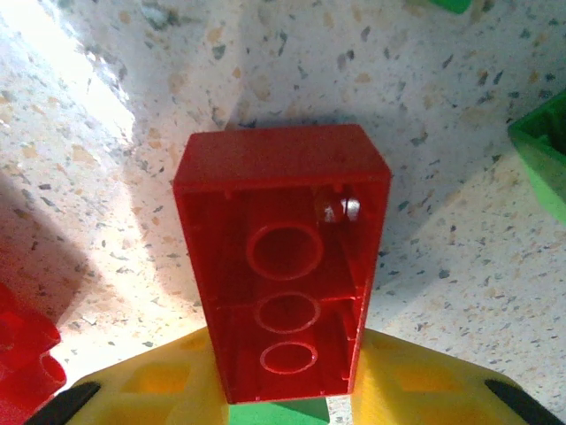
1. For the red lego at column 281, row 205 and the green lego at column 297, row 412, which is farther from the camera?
The green lego.
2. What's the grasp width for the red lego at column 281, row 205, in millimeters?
About 31 mm.
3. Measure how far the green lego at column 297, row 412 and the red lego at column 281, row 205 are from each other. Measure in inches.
About 3.2 in.
